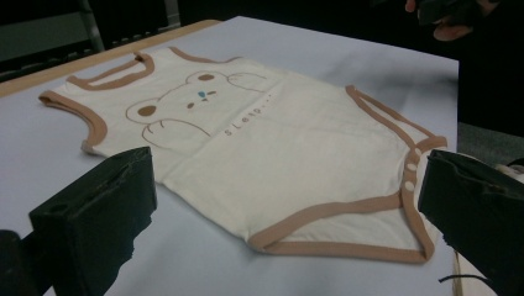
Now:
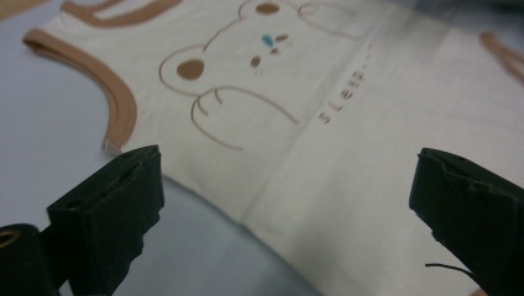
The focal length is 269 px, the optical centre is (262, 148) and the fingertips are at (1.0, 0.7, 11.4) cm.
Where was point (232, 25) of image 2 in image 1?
[180, 87]
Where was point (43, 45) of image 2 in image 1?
[51, 99]
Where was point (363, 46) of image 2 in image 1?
[265, 95]
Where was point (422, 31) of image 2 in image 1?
[306, 86]
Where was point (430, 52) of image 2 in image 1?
[309, 97]
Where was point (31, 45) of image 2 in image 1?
[43, 100]
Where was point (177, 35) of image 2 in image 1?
[142, 93]
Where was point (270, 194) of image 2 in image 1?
[181, 168]
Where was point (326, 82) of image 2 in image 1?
[234, 114]
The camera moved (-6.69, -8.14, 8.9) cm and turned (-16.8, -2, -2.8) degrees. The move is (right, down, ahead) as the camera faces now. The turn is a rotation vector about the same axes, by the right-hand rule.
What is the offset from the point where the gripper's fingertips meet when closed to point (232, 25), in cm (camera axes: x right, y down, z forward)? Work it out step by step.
Match in image 1: (180, 87)
Lens distortion: small
Without the rotation = (180, 87) rotated by (16.8, 2, 2.8) degrees = (186, -8)
Disparity in x = 186 - 232 = -46 px
Pixels from centre = 186 - 262 = -76 px
Depth = (focal length · move right - pixels from centre · move ahead) / disparity = (269 · (-6.69) - (-76) · 8.9) / (-46) = (-1799.61 - (-676.4)) / (-46) = -1123.21 / (-46) = 24.4 cm
Right of the camera = (x - centre x) · depth / focal length = (232 - 262) · 24.4 / 269 = -2.7 cm
Down from the camera = (y - centre y) · depth / focal length = (25 - 148) · 24.4 / 269 = -11.2 cm
Offset = (right, down, depth) - fingertips = (-2.7, -11.2, 24.4) - (1.0, 0.7, 11.4) = (-3.7, -11.9, 13.0) cm
Between the fingers? no
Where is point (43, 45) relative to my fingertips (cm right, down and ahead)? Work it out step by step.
Match in image 1: (51, 99)
Lens distortion: small
Without the rotation = (51, 99) rotated by (16.8, 2, 2.8) degrees = (49, 2)
Disparity in y = 2 - 45 = -43 px
Pixels from centre = 2 - 148 = -146 px
Depth = (focal length · move down - pixels from centre · move ahead) / disparity = (269 · (-8.14) - (-146) · 8.9) / (-43) = (-2189.66 - (-1299.4)) / (-43) = -890.26 / (-43) = 20.7 cm
Right of the camera ≈ -17.0 cm
Down from the camera ≈ -8.1 cm
Offset = (right, down, depth) - fingertips = (-17.0, -8.1, 20.7) - (1.0, 0.7, 11.4) = (-18.0, -8.8, 9.3) cm
Between the fingers? no
